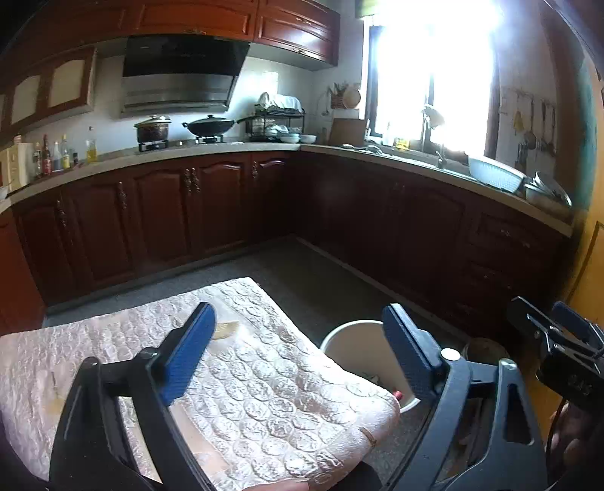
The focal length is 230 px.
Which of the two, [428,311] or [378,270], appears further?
[378,270]

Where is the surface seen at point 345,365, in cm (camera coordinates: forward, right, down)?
(61.7, 13.7, 35.0)

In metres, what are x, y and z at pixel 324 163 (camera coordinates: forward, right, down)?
(1.497, 0.169, -0.564)

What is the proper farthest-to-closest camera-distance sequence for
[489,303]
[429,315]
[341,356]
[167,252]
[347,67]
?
1. [347,67]
2. [167,252]
3. [429,315]
4. [489,303]
5. [341,356]

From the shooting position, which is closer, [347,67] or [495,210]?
[495,210]

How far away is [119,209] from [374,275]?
157.3cm

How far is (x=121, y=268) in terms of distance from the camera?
109.2 centimetres

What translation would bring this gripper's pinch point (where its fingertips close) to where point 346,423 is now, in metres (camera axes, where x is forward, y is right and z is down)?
(0.090, 0.058, 0.179)

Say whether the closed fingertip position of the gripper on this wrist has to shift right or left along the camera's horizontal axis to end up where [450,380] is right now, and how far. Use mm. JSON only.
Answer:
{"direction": "right", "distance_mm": 51}

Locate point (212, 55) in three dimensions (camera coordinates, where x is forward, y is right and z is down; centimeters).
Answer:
(114.0, -61.2, -135.2)

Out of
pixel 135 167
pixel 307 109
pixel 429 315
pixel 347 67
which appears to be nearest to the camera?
pixel 135 167

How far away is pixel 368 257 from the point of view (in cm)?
143.1

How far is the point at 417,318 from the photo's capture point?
1.182m

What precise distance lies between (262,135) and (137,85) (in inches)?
44.45

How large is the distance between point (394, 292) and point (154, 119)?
1806 millimetres

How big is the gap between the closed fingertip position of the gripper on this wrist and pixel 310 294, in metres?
1.272

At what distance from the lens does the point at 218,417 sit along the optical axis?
247mm

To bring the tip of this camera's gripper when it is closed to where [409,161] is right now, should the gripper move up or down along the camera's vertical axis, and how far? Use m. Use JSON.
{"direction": "up", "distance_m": 0.478}

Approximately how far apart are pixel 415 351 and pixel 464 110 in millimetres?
1876

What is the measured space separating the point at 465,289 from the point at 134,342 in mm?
1304

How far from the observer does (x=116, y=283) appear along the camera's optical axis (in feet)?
3.583

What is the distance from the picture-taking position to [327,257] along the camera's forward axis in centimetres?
175.9

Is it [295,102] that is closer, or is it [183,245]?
[183,245]

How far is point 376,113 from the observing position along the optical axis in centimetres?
172.5

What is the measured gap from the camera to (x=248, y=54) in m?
1.467

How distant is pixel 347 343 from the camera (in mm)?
567

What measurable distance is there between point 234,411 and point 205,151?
4.309ft
